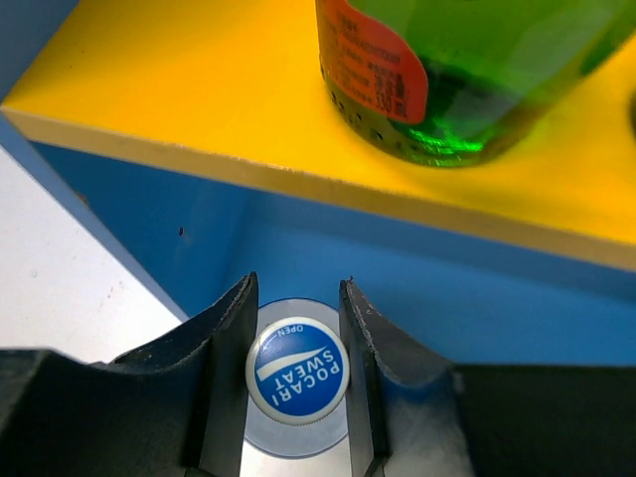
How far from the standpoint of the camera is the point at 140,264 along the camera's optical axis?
0.637 feet

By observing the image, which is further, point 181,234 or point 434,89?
point 181,234

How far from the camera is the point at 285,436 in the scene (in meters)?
0.138

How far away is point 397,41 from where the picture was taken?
0.232 feet

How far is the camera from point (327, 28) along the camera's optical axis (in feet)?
0.273

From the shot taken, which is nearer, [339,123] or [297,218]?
[339,123]

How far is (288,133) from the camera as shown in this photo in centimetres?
10.3

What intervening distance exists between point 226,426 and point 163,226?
140mm

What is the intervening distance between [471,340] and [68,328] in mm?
360

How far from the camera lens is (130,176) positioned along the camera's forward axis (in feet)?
0.544

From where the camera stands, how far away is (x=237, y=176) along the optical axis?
0.104m

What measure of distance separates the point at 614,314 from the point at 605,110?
1.124 ft

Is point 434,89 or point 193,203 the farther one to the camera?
point 193,203

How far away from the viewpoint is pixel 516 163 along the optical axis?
0.103m

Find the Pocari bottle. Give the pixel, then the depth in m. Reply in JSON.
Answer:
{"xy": [297, 370], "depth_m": 0.106}

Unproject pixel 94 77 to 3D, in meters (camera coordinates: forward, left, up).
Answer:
(0.107, 0.062, 0.046)

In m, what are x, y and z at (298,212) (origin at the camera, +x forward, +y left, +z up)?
(0.396, 0.018, 0.029)

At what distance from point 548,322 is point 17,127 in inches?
16.06
